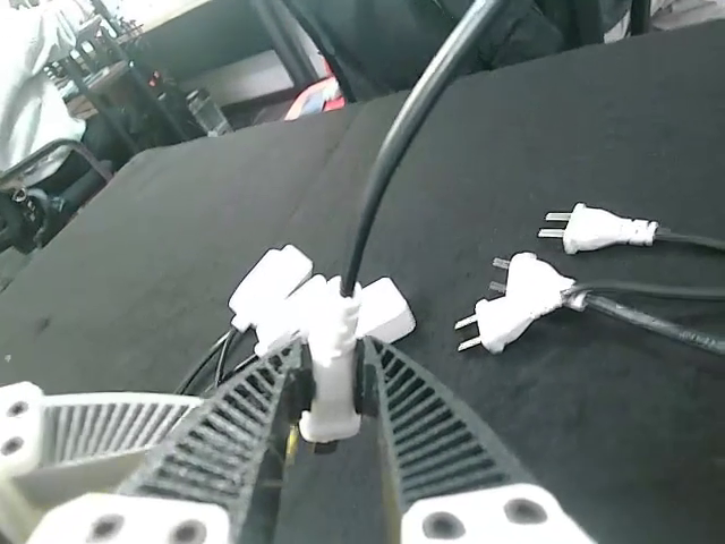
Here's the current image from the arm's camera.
Depth to the surface at (278, 393), please.
(A) 40 in (B) 9 in (C) 18 in (D) 4 in
-> D
How far does the sockets at (330, 297) lie from the point of view of this shot?
(A) 7 in (B) 5 in (C) 10 in
-> B
What depth does the camera see the white two-prong plug at (326, 365) at?
(A) 24 in (B) 8 in (C) 14 in (D) 5 in
-> D
Of the two, the surface at (660, 159) and the surface at (571, 515), which one is farther back?
(A) the surface at (660, 159) (B) the surface at (571, 515)
-> A
The surface at (131, 391) or the surface at (206, 408), farther from camera?
(A) the surface at (206, 408) (B) the surface at (131, 391)
-> B
Depth estimate for the surface at (100, 194), please.
(A) 24 in (B) 74 in (C) 42 in
-> A
Depth of the surface at (163, 36) from the viewer?
(A) 70 in (B) 150 in (C) 691 in (D) 322 in
-> A
